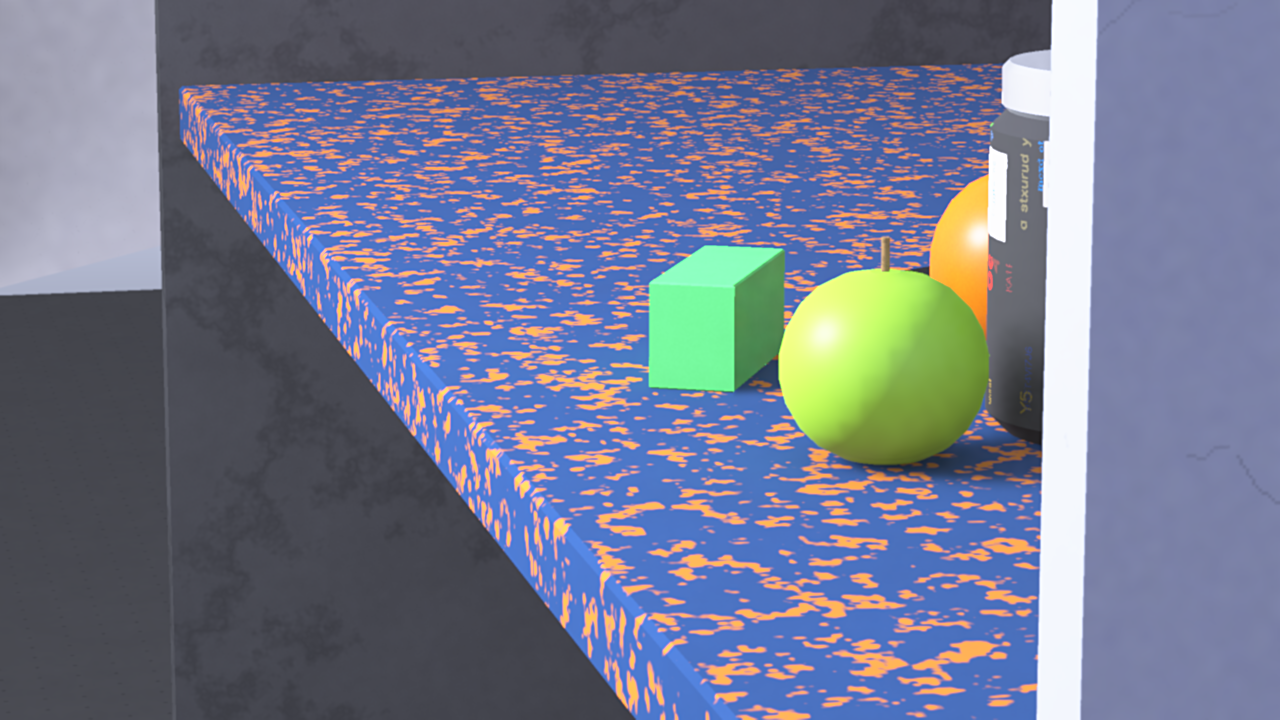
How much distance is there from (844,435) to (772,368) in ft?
0.532

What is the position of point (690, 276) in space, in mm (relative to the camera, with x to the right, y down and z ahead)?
(16, -27, 1204)

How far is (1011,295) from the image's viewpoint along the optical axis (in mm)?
1113

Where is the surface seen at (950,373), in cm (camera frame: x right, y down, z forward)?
(8.9, 0.4, 106.8)

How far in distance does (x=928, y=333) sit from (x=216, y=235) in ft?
3.232

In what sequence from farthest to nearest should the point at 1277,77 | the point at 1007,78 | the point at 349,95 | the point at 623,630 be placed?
the point at 349,95 > the point at 1007,78 > the point at 623,630 > the point at 1277,77

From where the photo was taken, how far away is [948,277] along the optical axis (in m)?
1.228

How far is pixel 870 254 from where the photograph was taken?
4.774 feet

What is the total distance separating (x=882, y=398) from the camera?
1064 mm

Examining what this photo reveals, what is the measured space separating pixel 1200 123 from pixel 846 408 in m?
0.509

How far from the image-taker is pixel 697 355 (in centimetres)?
119.5

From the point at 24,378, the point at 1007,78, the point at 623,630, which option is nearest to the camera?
the point at 623,630

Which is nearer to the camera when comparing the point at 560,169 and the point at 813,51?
the point at 560,169

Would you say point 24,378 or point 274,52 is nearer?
point 274,52

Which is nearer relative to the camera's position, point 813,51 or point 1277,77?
point 1277,77

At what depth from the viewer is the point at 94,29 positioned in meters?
5.791

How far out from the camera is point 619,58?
6.660ft

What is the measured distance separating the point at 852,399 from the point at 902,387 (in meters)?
0.015

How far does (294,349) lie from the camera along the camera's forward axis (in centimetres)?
202.1

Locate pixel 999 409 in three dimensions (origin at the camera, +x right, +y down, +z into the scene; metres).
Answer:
(0.109, 0.015, 1.126)

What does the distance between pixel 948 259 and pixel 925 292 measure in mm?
154

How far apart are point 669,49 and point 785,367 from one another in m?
0.967

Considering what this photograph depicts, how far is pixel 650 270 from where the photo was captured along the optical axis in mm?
1419
